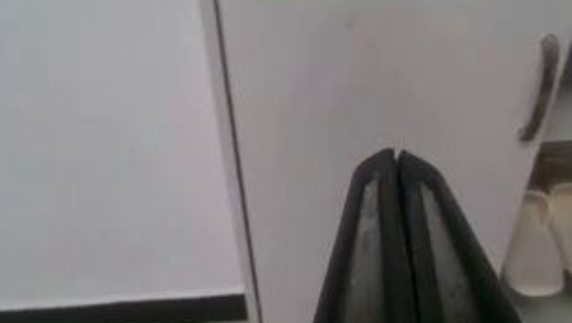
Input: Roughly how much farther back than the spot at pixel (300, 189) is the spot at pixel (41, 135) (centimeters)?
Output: 29.6
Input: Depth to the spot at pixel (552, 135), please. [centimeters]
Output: 52.0
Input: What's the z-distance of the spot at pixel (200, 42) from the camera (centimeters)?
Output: 67.4
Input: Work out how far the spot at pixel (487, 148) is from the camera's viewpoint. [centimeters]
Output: 44.0
